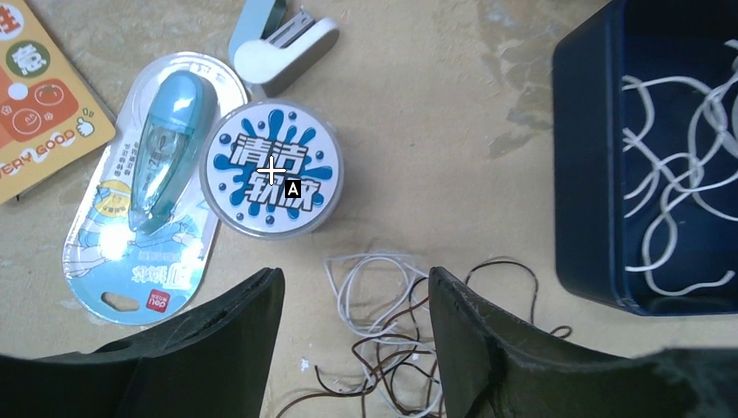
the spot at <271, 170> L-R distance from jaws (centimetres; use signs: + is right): -3.9
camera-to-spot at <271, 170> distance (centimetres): 16.8
